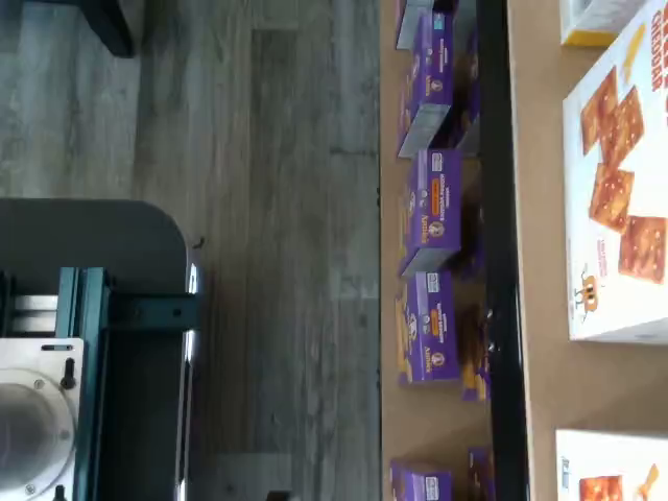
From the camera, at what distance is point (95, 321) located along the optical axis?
2.126ft

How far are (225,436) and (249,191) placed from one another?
414mm

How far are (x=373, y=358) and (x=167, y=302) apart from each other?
445mm

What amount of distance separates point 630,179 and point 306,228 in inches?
33.06

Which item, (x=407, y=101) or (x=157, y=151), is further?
(x=157, y=151)

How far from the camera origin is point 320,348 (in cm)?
104.7

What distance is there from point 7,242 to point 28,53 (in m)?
0.580

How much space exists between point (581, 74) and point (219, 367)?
2.593 feet

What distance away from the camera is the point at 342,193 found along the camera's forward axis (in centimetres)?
111.5

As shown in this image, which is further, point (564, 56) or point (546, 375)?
point (564, 56)

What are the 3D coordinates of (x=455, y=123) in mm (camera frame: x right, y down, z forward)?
(188, -230, 1050)

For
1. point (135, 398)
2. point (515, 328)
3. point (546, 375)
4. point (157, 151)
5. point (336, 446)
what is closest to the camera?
point (546, 375)

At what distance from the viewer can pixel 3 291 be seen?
2.195ft

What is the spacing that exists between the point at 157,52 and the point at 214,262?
0.409 meters

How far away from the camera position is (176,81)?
114.2cm

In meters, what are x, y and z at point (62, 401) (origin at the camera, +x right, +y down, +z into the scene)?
(-0.271, 0.134, 0.611)

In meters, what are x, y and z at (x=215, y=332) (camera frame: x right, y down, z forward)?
(-0.211, 0.116, 1.040)

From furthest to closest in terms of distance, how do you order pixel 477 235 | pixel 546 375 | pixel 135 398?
pixel 477 235 → pixel 135 398 → pixel 546 375

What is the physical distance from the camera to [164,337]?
0.708m

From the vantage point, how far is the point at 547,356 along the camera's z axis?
0.335m

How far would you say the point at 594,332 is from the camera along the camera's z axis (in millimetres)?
310

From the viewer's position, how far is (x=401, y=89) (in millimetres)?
1071

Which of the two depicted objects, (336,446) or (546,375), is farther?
(336,446)
